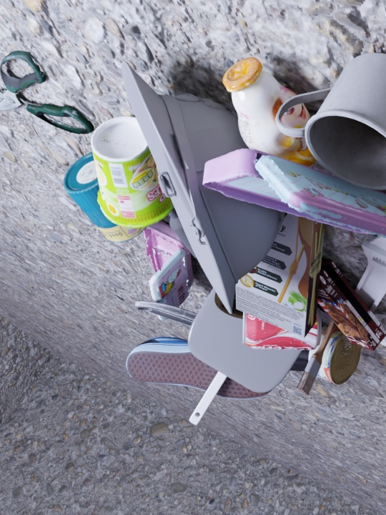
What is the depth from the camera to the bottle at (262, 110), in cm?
57.1
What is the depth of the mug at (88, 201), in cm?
90.2
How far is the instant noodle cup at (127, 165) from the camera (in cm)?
78.6
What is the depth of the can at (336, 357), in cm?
99.6
